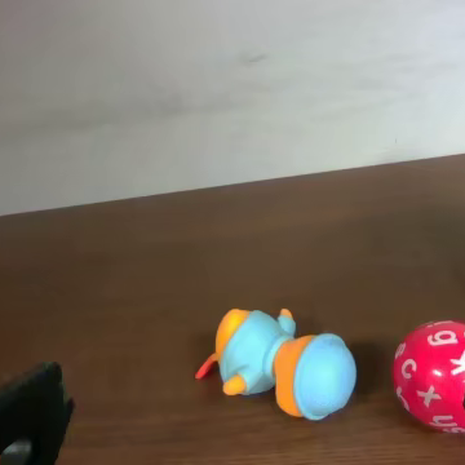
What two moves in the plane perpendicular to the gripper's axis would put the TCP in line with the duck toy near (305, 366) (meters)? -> To center the duck toy near (305, 366) on the tool axis, the gripper moves 0.02 meters to the right and 0.11 meters down.
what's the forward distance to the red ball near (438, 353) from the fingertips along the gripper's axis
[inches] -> Something like 4 inches.
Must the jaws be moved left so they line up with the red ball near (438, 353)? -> No.
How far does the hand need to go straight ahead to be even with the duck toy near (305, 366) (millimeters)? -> Approx. 123 millimeters.
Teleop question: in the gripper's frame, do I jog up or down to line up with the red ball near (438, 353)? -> For pointing at the red ball near (438, 353), the required vertical shift in the tool frame is down.
